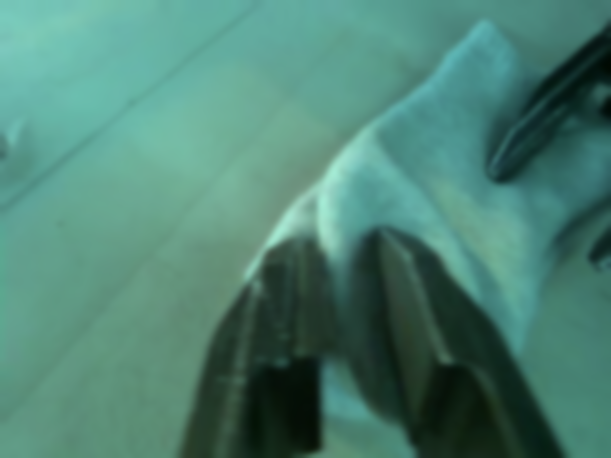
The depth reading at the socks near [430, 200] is 4.6 in.
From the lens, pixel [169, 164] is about 4.7 in away.
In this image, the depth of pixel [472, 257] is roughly 4.3 in.
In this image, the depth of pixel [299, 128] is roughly 5.5 in.
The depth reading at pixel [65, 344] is 3.6 in.
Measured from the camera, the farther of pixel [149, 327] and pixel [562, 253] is pixel [562, 253].
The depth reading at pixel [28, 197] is 4.1 in.
